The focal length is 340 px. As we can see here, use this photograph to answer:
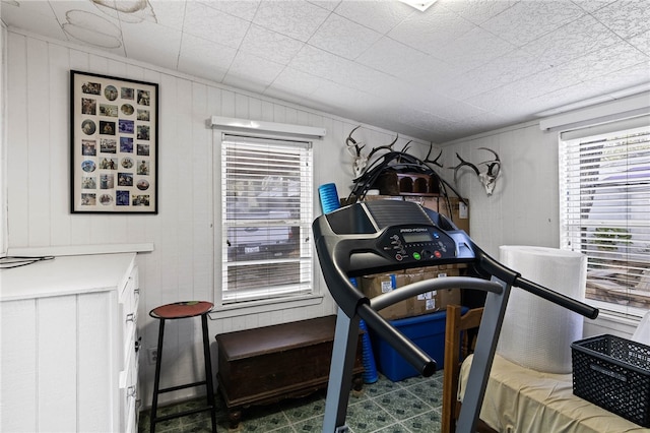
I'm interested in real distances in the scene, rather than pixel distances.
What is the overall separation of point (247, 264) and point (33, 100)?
185 cm

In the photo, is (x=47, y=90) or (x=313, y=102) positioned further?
(x=313, y=102)

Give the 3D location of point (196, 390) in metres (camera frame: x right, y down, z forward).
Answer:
(-1.02, 1.38, 2.70)

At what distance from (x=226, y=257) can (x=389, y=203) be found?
2.02 metres

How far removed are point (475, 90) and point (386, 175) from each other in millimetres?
1100

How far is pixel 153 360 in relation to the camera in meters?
2.57

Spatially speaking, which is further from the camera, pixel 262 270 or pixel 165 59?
pixel 262 270

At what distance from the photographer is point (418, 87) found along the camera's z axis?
2.52 metres

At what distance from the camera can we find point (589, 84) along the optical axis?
228 cm

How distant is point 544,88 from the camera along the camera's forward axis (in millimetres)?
2387

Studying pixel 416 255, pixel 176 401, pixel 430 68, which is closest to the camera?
pixel 416 255

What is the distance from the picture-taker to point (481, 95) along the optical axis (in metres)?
2.57

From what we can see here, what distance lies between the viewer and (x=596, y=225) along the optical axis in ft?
8.73

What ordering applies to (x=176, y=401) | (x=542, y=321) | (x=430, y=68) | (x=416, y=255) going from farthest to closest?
(x=176, y=401) > (x=430, y=68) > (x=542, y=321) > (x=416, y=255)

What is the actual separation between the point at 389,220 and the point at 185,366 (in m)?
2.35

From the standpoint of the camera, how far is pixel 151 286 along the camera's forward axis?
2.58 metres

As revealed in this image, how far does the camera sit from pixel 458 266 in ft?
11.4

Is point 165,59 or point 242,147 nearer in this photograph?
point 165,59

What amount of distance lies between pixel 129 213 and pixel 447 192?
122 inches

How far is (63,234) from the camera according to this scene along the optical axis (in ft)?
7.63

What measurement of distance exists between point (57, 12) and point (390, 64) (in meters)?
2.00

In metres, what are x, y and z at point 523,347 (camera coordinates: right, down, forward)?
(1.06, 0.69, 1.81)

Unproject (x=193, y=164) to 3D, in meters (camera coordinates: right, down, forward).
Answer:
(-1.05, -0.42, 2.72)
